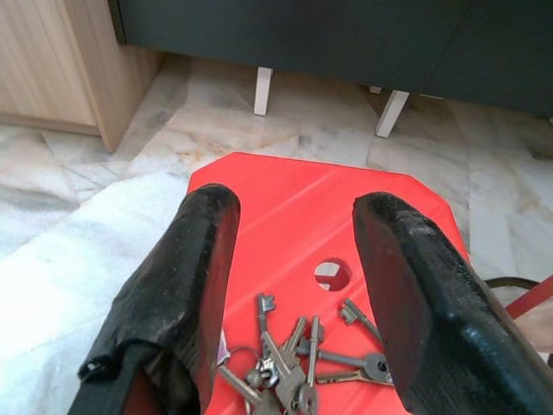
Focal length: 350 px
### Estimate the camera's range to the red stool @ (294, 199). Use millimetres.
319 mm.

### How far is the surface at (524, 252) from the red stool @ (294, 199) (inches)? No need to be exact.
Somewhere around 33 in.

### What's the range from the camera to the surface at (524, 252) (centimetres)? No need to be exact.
Approximately 87 cm.

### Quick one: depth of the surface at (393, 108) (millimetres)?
Looks like 994 mm.

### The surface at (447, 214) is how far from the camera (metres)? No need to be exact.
I'd estimate 0.34 m.

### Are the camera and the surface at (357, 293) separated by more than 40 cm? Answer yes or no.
No

